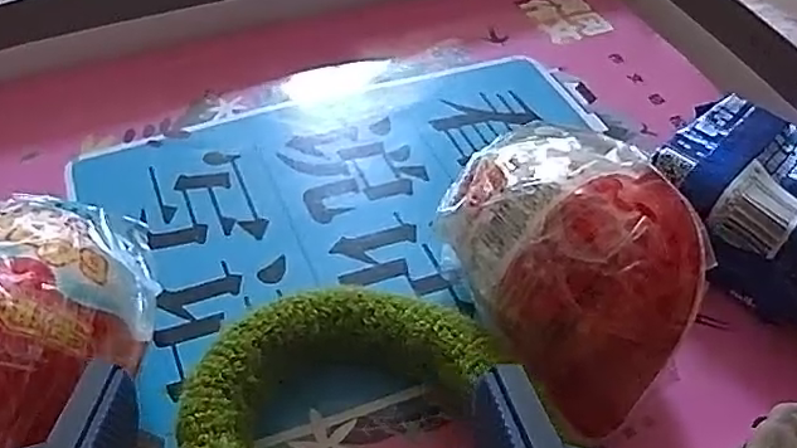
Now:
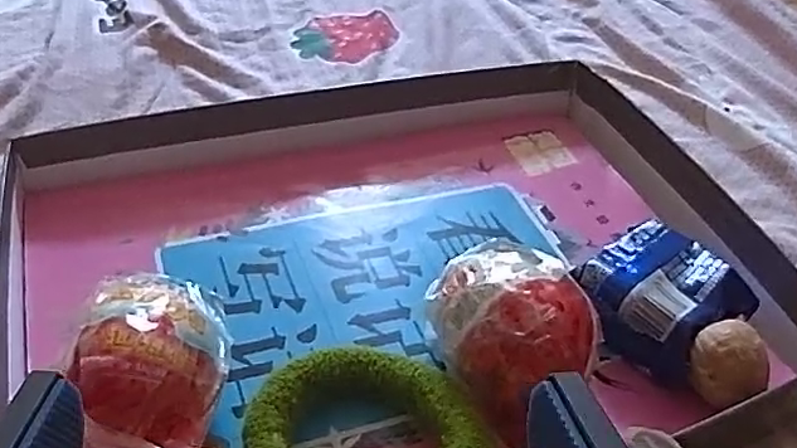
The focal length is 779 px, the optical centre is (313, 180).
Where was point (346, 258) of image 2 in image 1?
[324, 160]
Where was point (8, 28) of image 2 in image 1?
out of view
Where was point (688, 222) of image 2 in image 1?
[769, 100]
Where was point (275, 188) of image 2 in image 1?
[223, 75]
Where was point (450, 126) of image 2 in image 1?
out of view
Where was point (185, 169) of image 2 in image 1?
[108, 59]
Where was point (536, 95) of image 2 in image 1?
out of view
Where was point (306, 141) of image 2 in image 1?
[265, 14]
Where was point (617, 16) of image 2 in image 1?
out of view
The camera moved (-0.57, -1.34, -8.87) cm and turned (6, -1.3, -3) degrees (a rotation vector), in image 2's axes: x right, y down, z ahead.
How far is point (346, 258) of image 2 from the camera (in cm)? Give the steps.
Same point in image 1: (324, 160)
Lens distortion: small
Corrected for the turn = (324, 160) rotated by (-6, 1.3, 3) degrees = (341, 243)
Shift in y = 243 - 258 = -15 px
Pixels from centre = 243 - 180 = 63 px
Depth = (focal length * move down - pixels from centre * move ahead) / shift = (779 * (-1.34) - 63 * (-8.87)) / (-15) = (-1043.86 - (-558.81)) / (-15) = -485.05 / (-15) = 32.3 cm
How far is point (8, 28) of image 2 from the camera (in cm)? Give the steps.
Same point in image 1: out of view, so can't triangulate
Depth by eye ~ 47.0 cm
